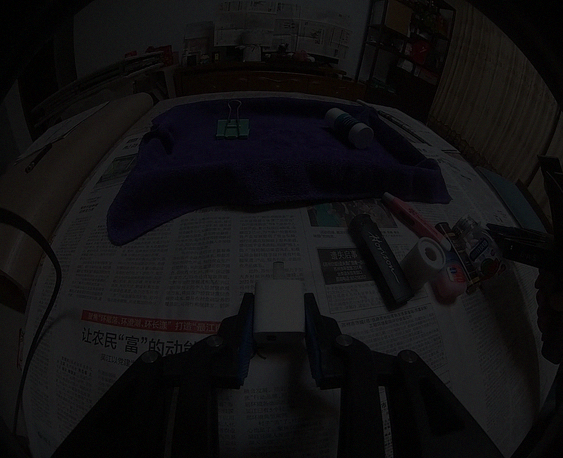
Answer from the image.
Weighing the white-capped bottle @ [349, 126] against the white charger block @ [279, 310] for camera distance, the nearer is the white charger block.
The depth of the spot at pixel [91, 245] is 14 cm.
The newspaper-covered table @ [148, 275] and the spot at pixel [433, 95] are 314 cm apart.
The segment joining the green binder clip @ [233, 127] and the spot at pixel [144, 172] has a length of 14 cm.
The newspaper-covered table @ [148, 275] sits 13 cm from the camera.
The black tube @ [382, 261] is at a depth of 14 cm.
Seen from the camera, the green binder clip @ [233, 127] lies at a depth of 24 cm.
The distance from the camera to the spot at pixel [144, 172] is 15 cm.
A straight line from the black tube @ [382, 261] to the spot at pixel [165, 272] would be 15 cm long.
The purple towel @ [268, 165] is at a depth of 16 cm.
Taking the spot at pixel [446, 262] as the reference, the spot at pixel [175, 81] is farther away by 123 cm.
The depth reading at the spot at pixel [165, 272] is 14 cm.
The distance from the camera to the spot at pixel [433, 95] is 165 cm.
